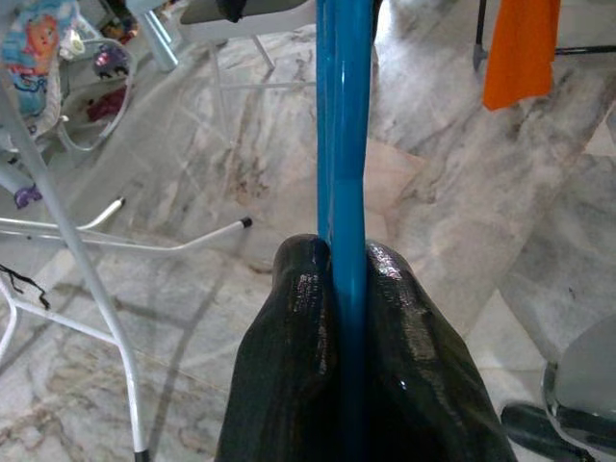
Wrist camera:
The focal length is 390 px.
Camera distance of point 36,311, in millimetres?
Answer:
923 mm
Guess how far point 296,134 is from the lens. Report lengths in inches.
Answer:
48.6 in
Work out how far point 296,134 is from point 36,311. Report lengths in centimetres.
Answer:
85.0 cm
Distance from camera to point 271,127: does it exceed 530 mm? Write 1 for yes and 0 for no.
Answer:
1
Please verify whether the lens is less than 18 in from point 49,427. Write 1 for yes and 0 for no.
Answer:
0
